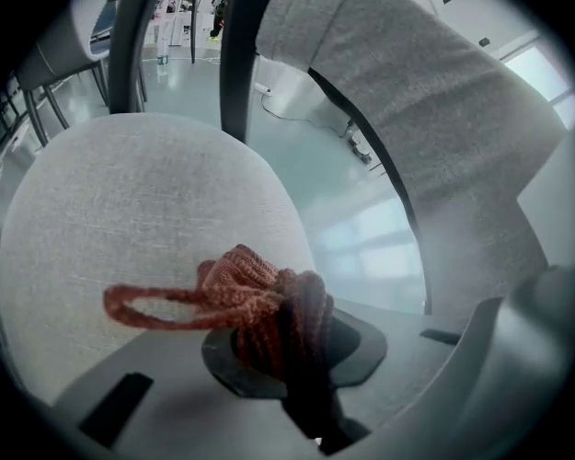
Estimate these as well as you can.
Input: depth from camera for the spot at pixel (345, 132)
[centimetres]
Output: 139.3
Input: Say the depth of the spot at pixel (381, 224). [centimetres]
Output: 115.7
Input: Tell me the distance from the viewpoint to the spot at pixel (318, 237). [centimetres]
Output: 74.7
Input: Please tell me whether the spot at pixel (257, 102) or the spot at pixel (396, 248) is farther from the camera.
Output: spot at pixel (396, 248)
Input: which one closer to camera, the spot at pixel (385, 178) or the spot at pixel (313, 124)?
Output: spot at pixel (313, 124)
Input: Using depth, how far is the spot at pixel (345, 132) from the spot at pixel (318, 237), in centimetres?
Output: 149.2
Input: How far are the spot at pixel (396, 248) and the spot at pixel (385, 178) from each other, in centimetres?
Output: 102.6
Input: How far are the spot at pixel (381, 224) and the spot at pixel (313, 124) from each other, in centimetres?
Output: 113.1
